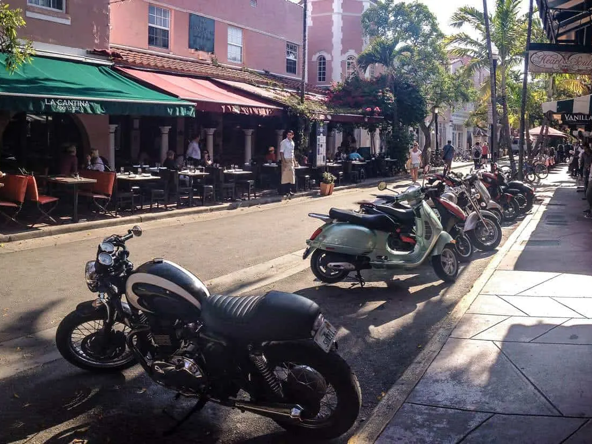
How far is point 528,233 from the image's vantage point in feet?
39.6

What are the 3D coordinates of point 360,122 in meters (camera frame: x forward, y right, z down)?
(25.37, 2.59, -3.96)

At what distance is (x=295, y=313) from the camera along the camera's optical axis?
364 centimetres

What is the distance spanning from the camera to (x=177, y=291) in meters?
4.00

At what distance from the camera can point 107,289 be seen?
442 cm

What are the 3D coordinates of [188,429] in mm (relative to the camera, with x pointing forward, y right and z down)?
(4003, -675, 1303)

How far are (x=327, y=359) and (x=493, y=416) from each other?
4.09ft

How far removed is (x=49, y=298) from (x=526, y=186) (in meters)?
11.3

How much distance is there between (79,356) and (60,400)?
0.43 meters

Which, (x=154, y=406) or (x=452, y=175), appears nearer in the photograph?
(x=154, y=406)

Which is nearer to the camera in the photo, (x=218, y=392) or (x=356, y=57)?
(x=218, y=392)

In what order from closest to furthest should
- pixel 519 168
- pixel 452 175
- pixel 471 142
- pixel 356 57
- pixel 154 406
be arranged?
pixel 154 406, pixel 452 175, pixel 519 168, pixel 356 57, pixel 471 142

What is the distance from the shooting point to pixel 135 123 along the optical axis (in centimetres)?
1939

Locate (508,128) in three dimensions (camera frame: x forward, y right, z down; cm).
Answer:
(2243, 749, -330)

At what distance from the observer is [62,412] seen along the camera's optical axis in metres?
4.19

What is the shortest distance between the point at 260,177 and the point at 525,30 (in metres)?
15.4

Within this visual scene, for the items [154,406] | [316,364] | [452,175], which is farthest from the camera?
[452,175]

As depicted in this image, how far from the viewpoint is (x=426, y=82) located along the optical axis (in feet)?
115

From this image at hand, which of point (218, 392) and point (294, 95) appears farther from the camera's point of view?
point (294, 95)

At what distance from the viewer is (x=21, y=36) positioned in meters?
14.5

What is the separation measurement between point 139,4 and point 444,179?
15433 mm

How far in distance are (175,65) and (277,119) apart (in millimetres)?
4679

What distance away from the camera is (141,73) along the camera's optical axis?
17466 millimetres
